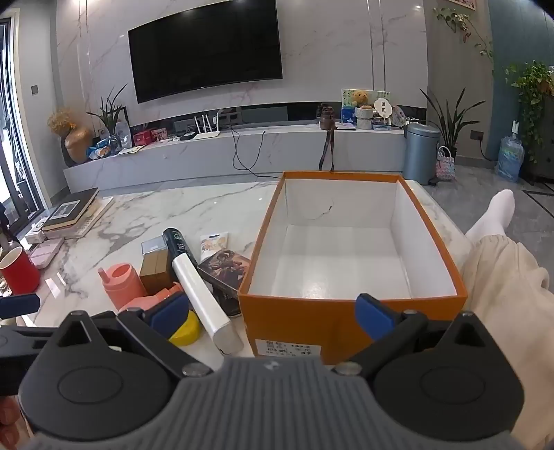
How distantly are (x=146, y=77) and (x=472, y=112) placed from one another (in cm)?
278.7

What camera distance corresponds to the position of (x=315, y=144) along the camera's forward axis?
1.74 metres

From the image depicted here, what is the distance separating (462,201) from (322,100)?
1.25m

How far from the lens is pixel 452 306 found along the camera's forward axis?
0.19 metres

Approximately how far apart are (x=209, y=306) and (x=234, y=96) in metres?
1.91

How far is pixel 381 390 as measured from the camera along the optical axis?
47 millimetres

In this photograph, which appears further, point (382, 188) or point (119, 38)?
point (119, 38)

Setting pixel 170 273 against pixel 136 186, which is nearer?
pixel 170 273

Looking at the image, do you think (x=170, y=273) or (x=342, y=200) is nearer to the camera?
(x=170, y=273)

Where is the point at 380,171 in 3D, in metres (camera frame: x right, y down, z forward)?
(0.798, -0.464, 1.798)

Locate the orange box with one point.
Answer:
[350,322]

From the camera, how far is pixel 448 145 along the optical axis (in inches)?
64.62

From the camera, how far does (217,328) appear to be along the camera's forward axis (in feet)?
0.83

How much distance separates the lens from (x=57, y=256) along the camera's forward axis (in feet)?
1.61

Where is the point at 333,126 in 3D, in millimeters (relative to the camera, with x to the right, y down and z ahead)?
(415, -744, 1681)

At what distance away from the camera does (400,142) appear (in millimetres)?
1655

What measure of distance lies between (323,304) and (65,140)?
2.72 m

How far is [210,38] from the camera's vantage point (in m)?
1.46
